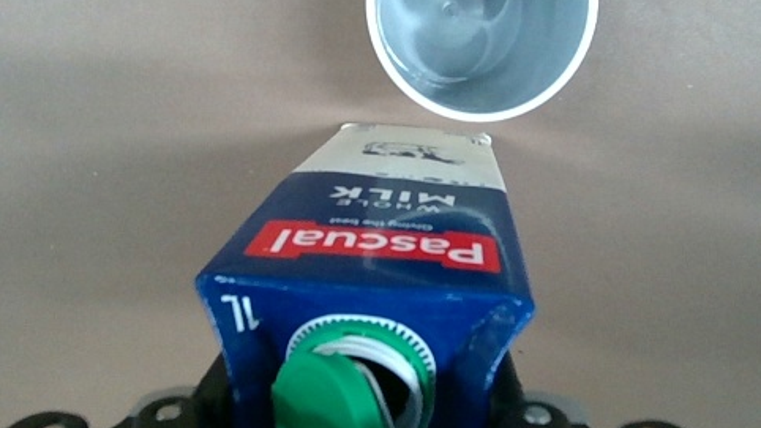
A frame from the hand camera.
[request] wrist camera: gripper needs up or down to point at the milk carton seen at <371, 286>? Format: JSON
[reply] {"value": "up"}
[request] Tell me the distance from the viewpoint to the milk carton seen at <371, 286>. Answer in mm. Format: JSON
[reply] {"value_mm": 112}
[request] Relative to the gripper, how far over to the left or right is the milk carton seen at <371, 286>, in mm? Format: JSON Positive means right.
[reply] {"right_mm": 4}
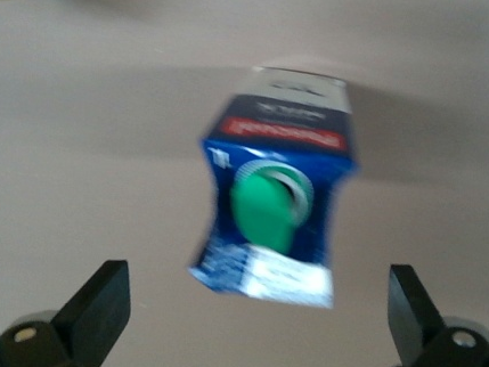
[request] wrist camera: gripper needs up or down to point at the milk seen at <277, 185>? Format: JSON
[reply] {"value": "up"}
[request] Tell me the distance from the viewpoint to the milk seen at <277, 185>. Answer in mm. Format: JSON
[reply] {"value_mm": 189}
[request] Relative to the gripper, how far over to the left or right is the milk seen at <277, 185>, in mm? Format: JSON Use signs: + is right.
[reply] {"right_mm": 6}
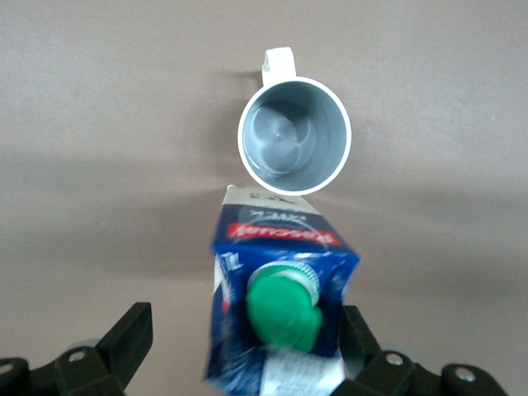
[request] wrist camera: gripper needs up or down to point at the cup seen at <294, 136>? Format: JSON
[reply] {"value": "up"}
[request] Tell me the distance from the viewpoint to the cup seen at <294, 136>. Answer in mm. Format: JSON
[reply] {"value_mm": 318}
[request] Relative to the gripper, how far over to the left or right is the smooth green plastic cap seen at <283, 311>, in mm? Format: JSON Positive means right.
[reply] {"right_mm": 18}
